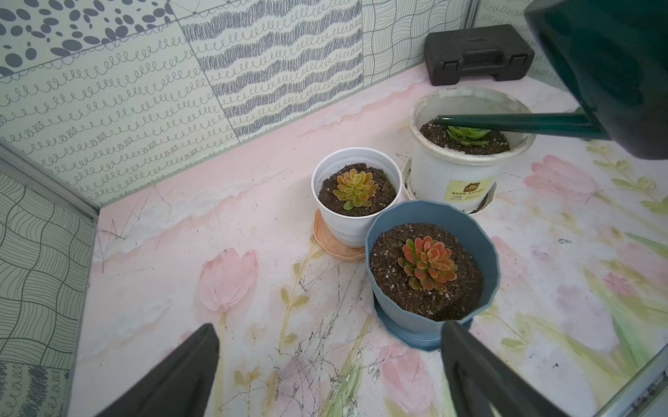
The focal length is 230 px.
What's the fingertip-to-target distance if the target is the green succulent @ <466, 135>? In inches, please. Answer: Roughly 14.5 inches.
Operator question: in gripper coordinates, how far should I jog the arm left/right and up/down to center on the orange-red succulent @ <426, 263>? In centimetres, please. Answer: Right by 10.8 centimetres; down by 8.7 centimetres.
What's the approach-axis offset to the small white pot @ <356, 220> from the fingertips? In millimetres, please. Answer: Roughly 198 millimetres.
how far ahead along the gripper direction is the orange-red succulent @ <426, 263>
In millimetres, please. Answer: Roughly 142 millimetres.
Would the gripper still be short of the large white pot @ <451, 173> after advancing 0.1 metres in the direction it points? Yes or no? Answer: Yes.
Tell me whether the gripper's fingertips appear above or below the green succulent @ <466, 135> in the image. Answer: Below.
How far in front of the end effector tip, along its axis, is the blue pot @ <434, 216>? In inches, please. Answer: Roughly 7.9 inches.
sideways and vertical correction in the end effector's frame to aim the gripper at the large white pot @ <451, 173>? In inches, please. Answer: Right by 6.9 inches; down by 1.2 inches.
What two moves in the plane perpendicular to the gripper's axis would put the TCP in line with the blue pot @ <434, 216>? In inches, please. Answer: Right by 5.3 inches; down by 2.5 inches.
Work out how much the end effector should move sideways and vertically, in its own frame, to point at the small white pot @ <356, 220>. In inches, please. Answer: Right by 1.4 inches; down by 2.7 inches.
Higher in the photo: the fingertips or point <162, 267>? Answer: Point <162, 267>.
